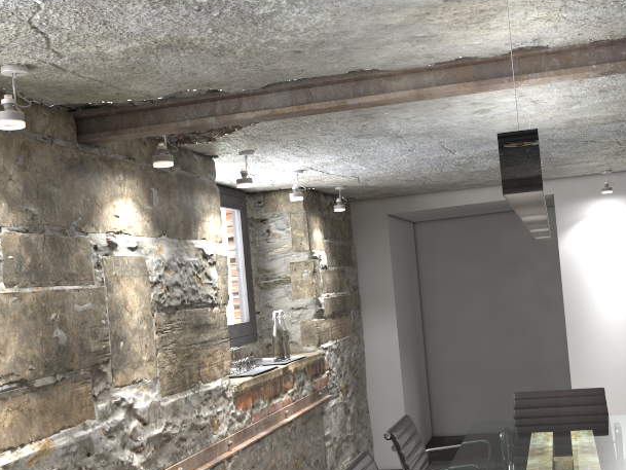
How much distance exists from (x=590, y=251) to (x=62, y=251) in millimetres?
4805

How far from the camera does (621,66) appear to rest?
8.88 ft

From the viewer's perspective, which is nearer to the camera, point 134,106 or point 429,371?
point 134,106

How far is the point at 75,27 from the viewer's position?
2.18m

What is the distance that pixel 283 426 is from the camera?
4.95 meters

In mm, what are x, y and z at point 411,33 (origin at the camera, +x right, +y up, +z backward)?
(266, 542, -2470)

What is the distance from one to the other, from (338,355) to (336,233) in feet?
2.98

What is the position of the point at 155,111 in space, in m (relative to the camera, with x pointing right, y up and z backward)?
(-0.53, 0.42, -3.13)

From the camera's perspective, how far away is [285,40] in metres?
2.45

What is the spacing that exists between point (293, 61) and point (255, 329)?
3366 millimetres

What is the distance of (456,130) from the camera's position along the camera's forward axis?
4.18m

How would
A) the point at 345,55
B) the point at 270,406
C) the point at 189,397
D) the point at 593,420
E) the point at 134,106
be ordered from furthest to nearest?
the point at 270,406
the point at 593,420
the point at 189,397
the point at 134,106
the point at 345,55

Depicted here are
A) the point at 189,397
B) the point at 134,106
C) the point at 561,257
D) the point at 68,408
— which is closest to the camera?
the point at 68,408

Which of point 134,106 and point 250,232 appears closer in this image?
point 134,106

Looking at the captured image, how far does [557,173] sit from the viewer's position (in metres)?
6.54

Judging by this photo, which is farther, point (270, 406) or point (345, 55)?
point (270, 406)

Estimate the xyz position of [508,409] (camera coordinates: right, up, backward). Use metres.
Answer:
(1.79, -1.60, -8.24)

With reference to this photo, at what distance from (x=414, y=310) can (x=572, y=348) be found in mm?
1682

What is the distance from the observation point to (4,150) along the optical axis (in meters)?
2.72

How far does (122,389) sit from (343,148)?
1.75 m

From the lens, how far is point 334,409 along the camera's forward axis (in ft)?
20.0

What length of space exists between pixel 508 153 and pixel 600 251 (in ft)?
17.9

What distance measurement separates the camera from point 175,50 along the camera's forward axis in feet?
8.07
